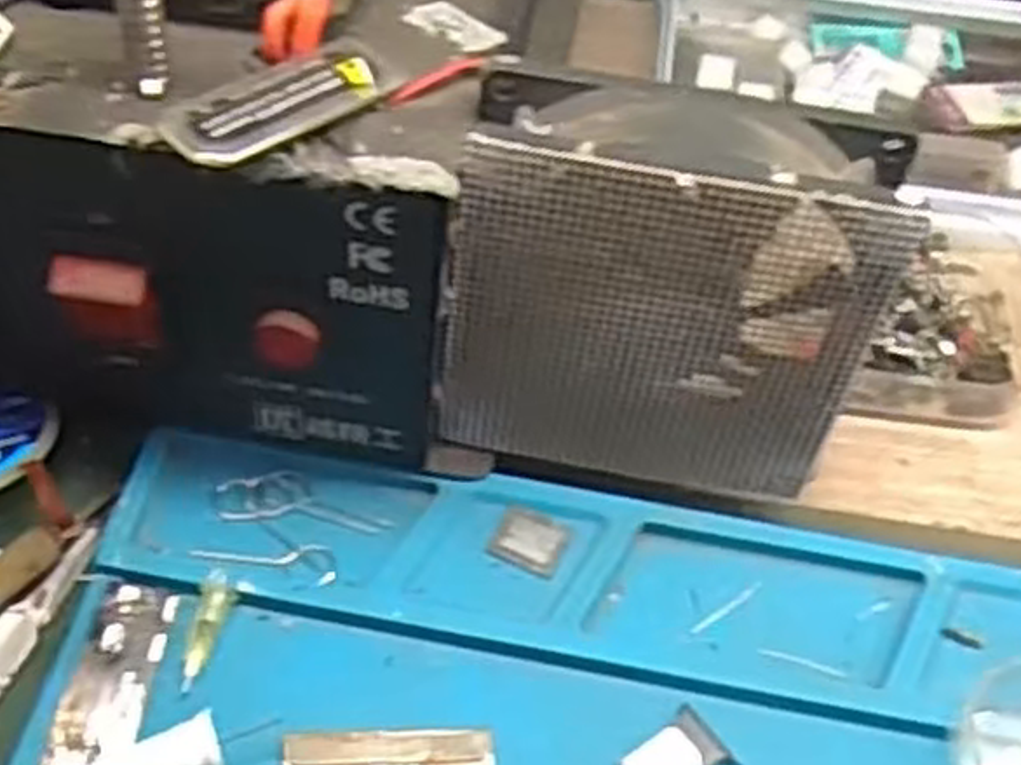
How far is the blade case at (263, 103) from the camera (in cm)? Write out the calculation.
Opposite edges: (172, 149), (382, 63)
True size ≈ 3.9 cm
Apparent size = √((382 - 172)² + (149 - 63)²) = 227 px
Focal length ≈ 1260 px
Distance from the camera = focal length × true size / apparent size = 1260 × 3.9 / 227 = 21.6 cm
